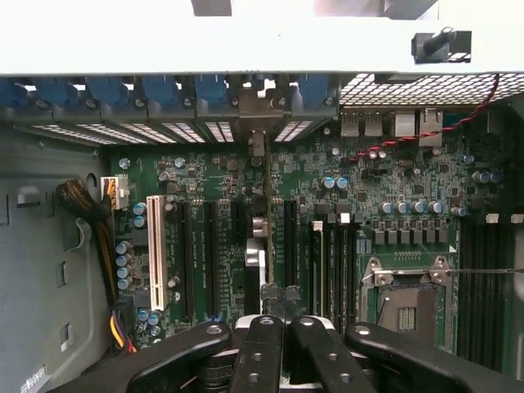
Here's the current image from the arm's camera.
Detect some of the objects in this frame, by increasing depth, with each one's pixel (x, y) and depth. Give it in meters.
1. blue plastic clip: [59, 92]; 0.124 m
2. blue plastic clip: [111, 91]; 0.126 m
3. blue plastic clip: [164, 90]; 0.127 m
4. blue plastic clip: [212, 89]; 0.127 m
5. black cable bundle: [74, 195]; 0.178 m
6. white expansion slot: [155, 204]; 0.234 m
7. blue silver capacitor: [139, 221]; 0.241 m
8. blue silver capacitor: [139, 209]; 0.241 m
9. blue silver capacitor: [123, 247]; 0.242 m
10. blue silver capacitor: [123, 284]; 0.244 m
11. blue silver capacitor: [328, 182]; 0.245 m
12. blue silver capacitor: [142, 315]; 0.245 m
13. blue silver capacitor: [341, 183]; 0.247 m
14. black memory slot: [210, 209]; 0.247 m
15. black memory slot: [185, 245]; 0.249 m
16. black memory slot: [290, 223]; 0.249 m
17. blue silver capacitor: [400, 208]; 0.251 m
18. blue silver capacitor: [495, 177]; 0.252 m
19. green motherboard: [375, 237]; 0.253 m

